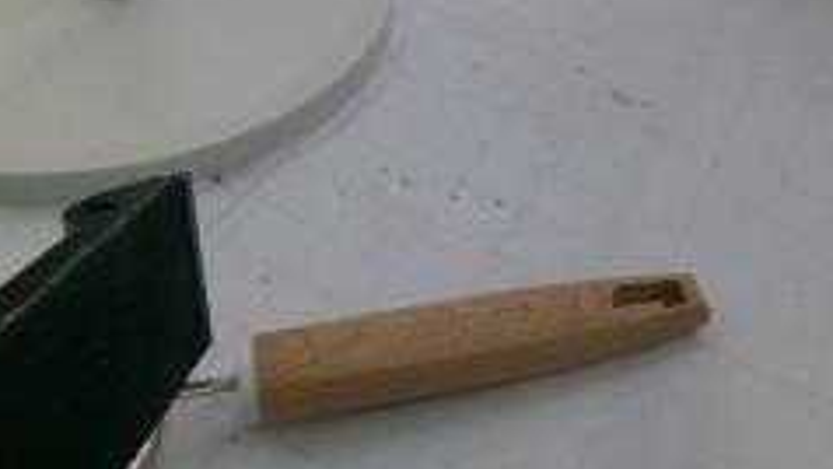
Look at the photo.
- the wooden handle width estimate: 20mm
- the wooden handle length: 118mm
- the wooden handle distance from viewpoint: 186mm
